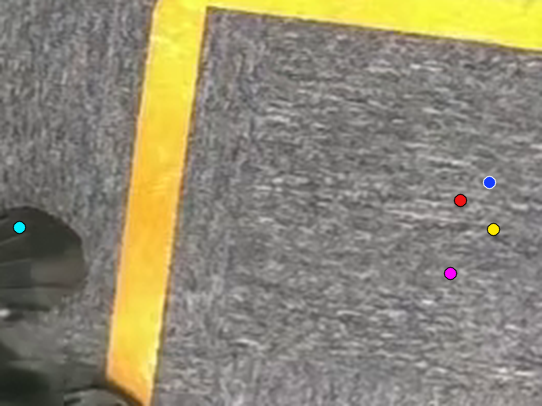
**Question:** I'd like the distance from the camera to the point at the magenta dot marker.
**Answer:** Close to 0.74 metres.

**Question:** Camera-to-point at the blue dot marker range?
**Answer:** I'd estimate 0.73 metres.

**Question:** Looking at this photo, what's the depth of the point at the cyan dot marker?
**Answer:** The point at the cyan dot marker sits about 0.69 metres away.

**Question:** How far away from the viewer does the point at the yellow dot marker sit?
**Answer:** It's 0.74 metres away.

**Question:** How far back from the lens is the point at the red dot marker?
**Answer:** I'd estimate 0.73 metres.

